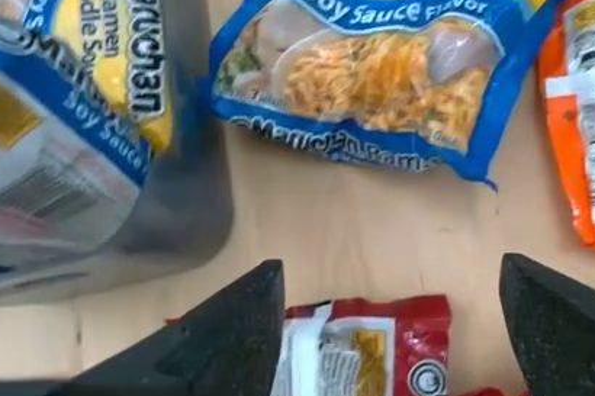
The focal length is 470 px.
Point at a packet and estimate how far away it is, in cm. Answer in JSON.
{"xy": [379, 41], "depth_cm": 18.6}
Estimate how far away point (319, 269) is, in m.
0.208
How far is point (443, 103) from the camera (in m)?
0.172
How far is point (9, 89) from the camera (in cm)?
13.0
